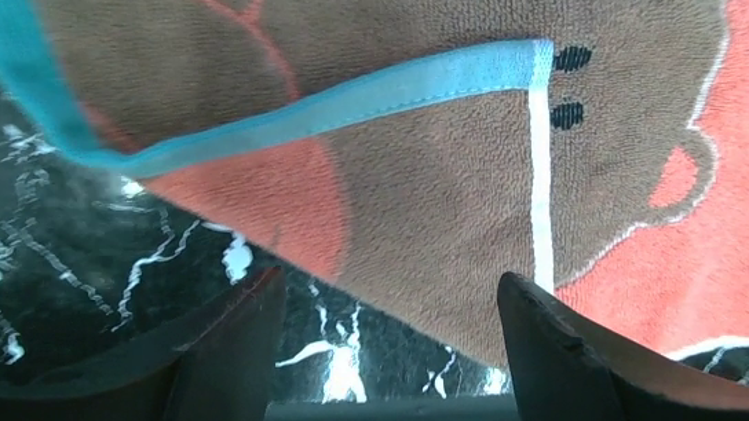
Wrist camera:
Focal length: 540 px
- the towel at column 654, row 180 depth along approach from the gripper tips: 6 cm.
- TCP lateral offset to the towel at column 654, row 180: 10 cm to the right.
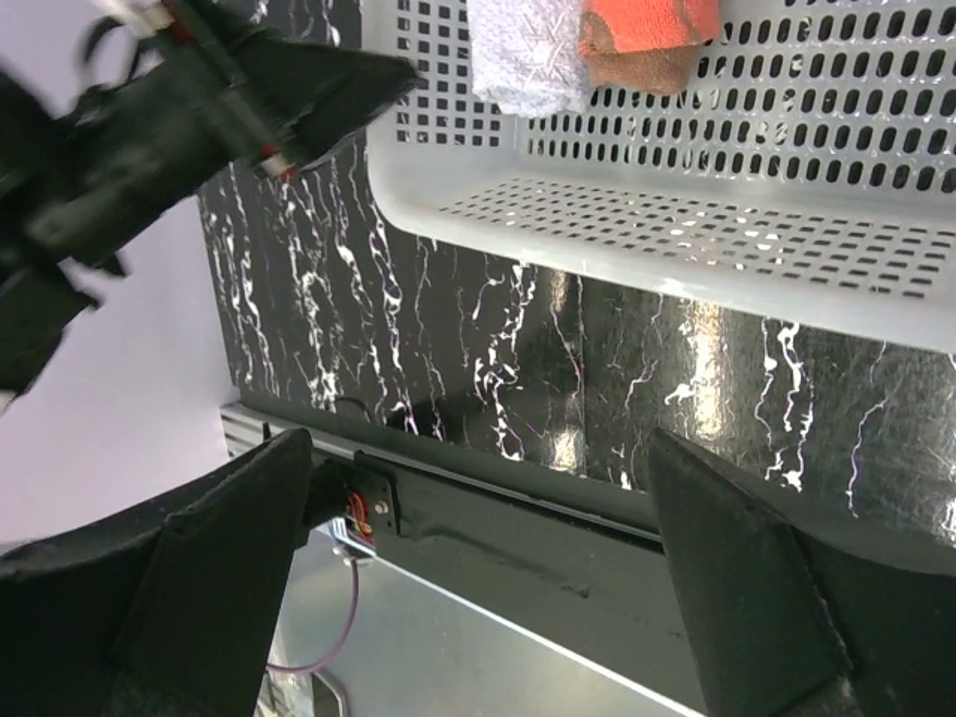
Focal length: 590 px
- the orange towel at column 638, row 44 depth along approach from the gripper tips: 21 cm.
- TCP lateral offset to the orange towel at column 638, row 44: 8 cm to the right.
